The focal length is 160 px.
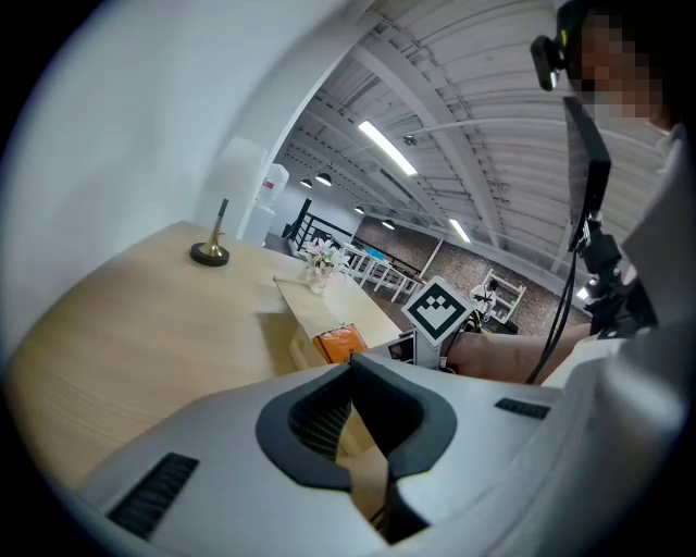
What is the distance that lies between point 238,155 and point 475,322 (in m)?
0.64

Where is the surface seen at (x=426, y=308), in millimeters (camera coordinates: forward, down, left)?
(187, 38, -93)

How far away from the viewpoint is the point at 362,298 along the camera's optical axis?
83.7 cm

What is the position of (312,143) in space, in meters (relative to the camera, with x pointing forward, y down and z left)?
(3.704, -3.690, 1.030)

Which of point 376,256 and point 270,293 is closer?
point 270,293

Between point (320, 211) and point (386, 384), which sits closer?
point (386, 384)

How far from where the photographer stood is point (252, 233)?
1516 mm

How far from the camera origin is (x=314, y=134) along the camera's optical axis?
338.3 centimetres

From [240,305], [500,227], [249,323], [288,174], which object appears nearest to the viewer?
[249,323]

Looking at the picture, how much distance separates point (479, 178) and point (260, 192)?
124.00 inches

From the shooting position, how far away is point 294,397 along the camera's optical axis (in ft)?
0.20

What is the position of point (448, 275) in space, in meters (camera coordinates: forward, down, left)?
(4.243, -0.048, -2.779)

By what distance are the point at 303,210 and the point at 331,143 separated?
6.317ft

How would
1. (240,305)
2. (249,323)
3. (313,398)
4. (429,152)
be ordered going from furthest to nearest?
(429,152) → (240,305) → (249,323) → (313,398)

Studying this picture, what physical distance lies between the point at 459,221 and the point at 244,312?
4967mm

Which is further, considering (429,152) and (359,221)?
(359,221)

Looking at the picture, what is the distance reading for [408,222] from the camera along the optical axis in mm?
4706

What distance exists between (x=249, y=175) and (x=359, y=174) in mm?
4746

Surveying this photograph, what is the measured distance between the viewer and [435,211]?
13.261ft

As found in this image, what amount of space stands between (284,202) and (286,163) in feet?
4.32

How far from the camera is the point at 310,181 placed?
185.40 inches

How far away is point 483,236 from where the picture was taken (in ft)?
12.60

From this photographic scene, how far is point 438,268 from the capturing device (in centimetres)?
441.0
